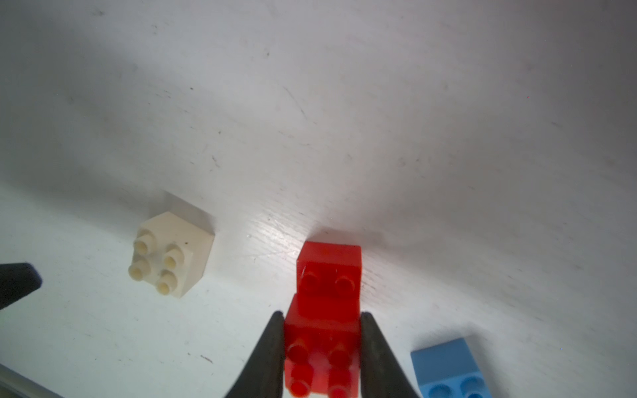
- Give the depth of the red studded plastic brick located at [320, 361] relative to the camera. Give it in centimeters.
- 8.2 centimetres
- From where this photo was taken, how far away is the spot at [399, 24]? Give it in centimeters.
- 9.1 centimetres
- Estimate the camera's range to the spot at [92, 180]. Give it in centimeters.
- 12.7 centimetres
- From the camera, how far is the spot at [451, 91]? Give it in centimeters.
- 9.5 centimetres
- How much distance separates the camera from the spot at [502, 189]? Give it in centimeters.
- 10.4 centimetres
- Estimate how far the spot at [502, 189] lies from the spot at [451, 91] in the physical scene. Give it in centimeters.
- 4.9 centimetres
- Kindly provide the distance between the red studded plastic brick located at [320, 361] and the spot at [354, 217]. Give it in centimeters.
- 6.0 centimetres
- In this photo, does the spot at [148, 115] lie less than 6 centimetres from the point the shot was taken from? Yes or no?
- no
